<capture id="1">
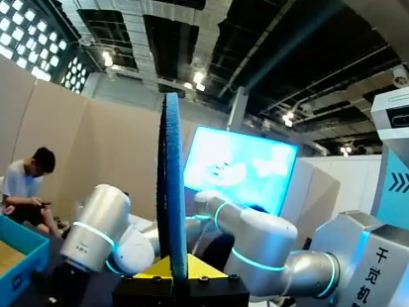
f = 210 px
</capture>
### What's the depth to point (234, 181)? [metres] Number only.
1.90

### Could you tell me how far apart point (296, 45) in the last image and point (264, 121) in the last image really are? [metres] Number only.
4.17

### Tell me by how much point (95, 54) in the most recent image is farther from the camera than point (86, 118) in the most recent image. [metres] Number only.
3.67

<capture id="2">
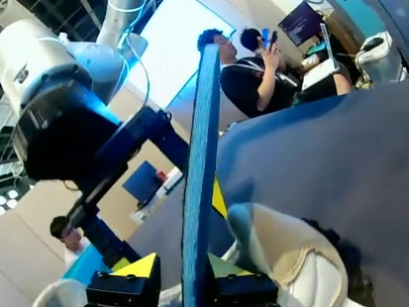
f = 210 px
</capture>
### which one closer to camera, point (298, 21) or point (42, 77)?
point (42, 77)

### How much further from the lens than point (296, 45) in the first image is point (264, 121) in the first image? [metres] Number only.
4.01

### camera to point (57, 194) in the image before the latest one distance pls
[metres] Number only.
2.33

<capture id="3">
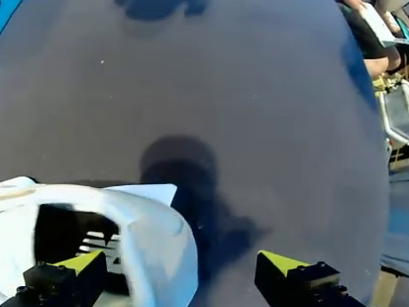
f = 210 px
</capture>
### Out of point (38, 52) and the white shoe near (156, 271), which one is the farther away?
point (38, 52)

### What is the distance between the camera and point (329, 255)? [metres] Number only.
0.19

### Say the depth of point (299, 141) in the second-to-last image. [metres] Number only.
0.37

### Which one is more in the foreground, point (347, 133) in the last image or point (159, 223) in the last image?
point (159, 223) in the last image

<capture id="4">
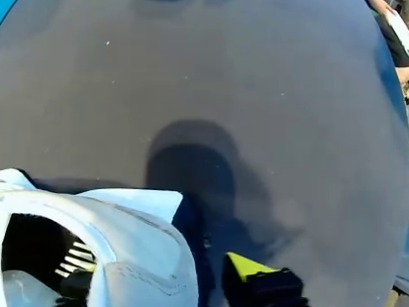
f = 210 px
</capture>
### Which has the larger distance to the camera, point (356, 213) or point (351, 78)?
point (351, 78)

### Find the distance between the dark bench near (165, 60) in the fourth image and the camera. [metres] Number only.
0.17

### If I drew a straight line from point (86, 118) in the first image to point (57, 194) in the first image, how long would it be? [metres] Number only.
1.14

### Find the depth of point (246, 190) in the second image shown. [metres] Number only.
0.39

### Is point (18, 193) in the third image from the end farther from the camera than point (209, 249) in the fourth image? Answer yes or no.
Yes

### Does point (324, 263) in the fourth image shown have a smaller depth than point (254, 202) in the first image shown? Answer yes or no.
Yes

